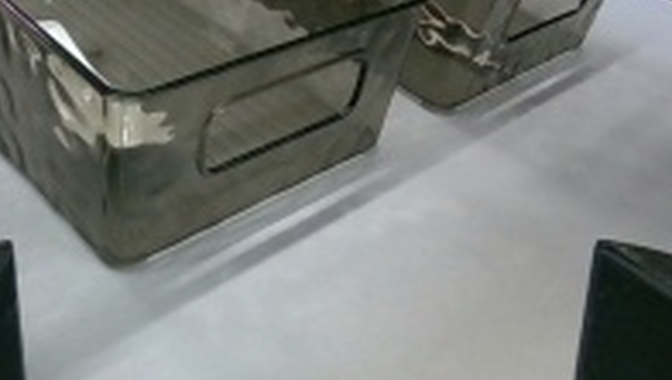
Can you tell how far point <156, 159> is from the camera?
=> About 241 mm.
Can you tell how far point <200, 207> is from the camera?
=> About 276 mm.
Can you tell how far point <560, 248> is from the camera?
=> About 327 mm.
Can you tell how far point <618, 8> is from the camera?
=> About 543 mm.
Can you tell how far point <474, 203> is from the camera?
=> About 340 mm.
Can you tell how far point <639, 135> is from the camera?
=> About 414 mm.
